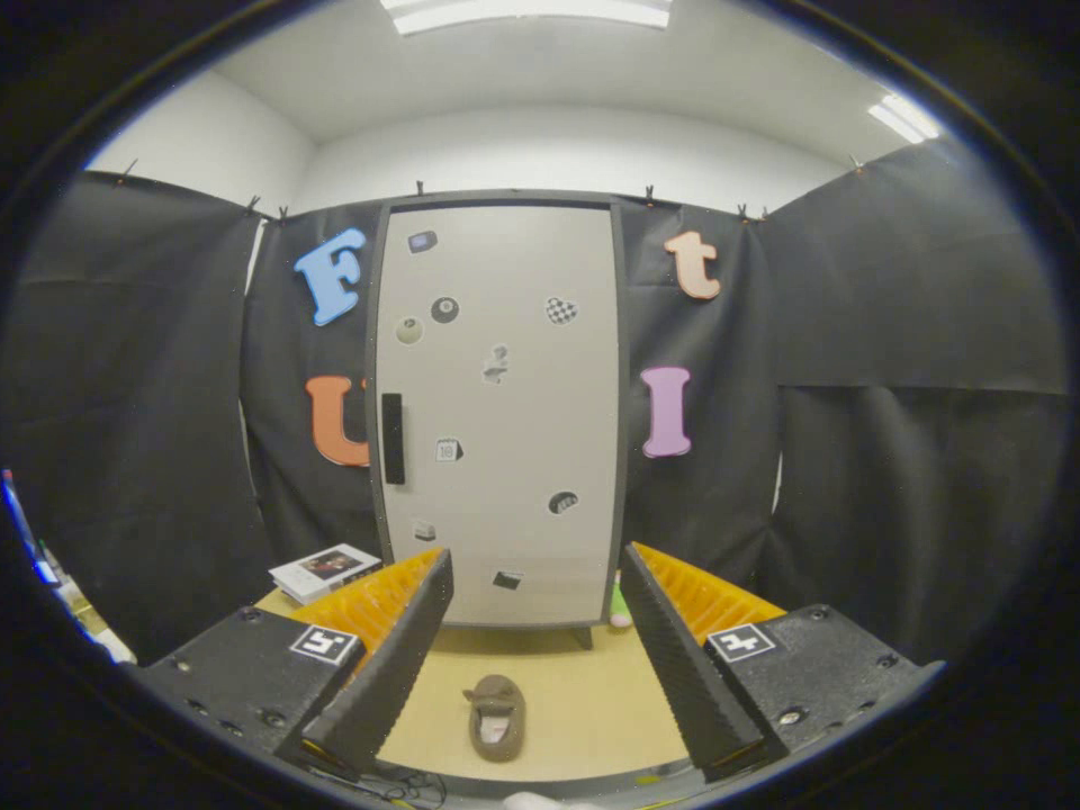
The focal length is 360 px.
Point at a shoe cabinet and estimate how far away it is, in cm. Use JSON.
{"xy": [500, 411], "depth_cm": 55.2}
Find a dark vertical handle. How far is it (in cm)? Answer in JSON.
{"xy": [393, 438], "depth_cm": 54.6}
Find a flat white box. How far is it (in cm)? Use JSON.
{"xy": [326, 572], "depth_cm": 70.3}
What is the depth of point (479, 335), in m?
0.544
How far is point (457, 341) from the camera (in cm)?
54.4
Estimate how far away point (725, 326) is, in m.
1.037
